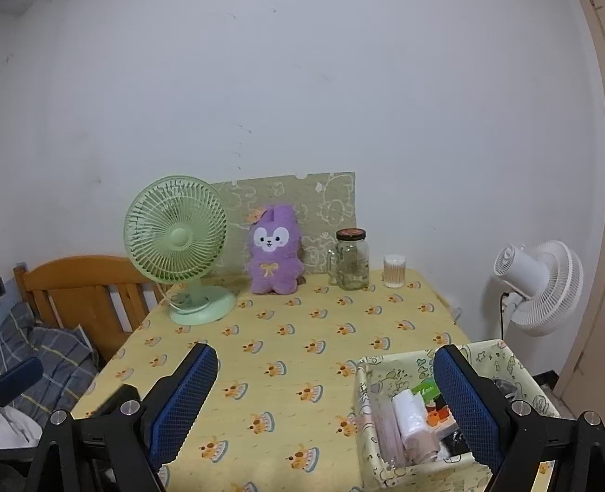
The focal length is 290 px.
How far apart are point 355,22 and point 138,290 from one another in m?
1.025

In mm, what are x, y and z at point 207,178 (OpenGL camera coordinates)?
(-262, 185, -743)

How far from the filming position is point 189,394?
0.082 m

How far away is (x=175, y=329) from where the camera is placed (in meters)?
0.572

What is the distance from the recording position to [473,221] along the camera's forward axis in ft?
2.421

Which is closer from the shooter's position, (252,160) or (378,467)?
(378,467)

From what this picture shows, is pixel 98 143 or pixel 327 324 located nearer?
pixel 327 324

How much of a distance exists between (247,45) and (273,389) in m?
0.802

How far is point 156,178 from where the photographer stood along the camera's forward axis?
74.4 cm

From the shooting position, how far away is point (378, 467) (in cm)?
16.7

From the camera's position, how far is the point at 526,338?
2.784ft

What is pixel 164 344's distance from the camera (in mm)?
520

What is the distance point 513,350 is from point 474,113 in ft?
2.983

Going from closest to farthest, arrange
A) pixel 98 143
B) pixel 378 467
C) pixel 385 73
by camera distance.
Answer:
pixel 378 467
pixel 385 73
pixel 98 143

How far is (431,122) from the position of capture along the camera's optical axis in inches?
26.33

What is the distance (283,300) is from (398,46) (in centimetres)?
74.2

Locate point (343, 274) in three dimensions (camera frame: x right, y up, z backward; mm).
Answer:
(100, -70, -691)

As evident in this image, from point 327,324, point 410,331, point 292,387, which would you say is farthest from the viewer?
point 327,324

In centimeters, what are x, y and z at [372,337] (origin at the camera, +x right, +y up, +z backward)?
(12.7, -16.6, -49.6)

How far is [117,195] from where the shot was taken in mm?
757

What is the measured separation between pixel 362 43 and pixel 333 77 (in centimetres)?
13.5

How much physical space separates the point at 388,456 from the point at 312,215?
0.630 meters

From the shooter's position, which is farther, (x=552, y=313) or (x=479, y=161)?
(x=479, y=161)
